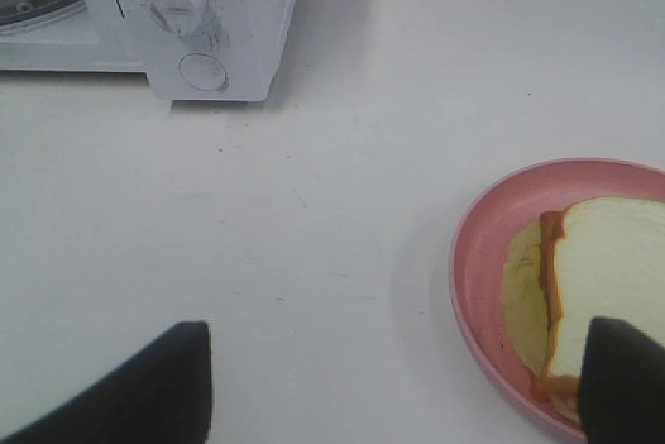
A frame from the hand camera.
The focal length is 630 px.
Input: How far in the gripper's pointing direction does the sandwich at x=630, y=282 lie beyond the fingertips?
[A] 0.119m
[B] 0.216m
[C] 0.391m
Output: B
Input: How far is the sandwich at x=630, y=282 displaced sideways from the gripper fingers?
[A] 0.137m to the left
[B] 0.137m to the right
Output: B
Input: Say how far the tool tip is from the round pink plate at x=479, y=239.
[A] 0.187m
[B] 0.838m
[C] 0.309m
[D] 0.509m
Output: C
